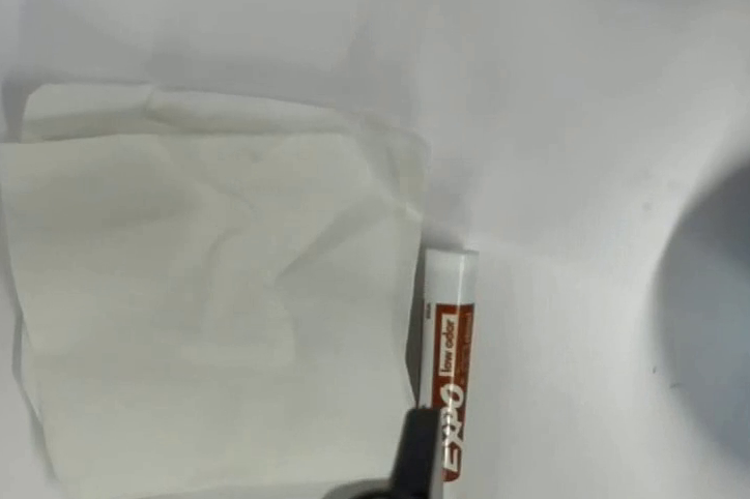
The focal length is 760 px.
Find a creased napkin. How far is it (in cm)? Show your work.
Location: (213, 303)
Edges: (198, 93), (218, 490)
Apparent size = √((218 − 198)² + (490 − 93)²) = 398 px
Actual size ≈ 13.3 cm
Distance = focal length × actual size ÷ apparent size = 760 × 13.3 ÷ 398 = 25.4 cm
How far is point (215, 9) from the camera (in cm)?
22.9
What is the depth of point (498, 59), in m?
0.251
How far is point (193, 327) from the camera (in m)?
0.252
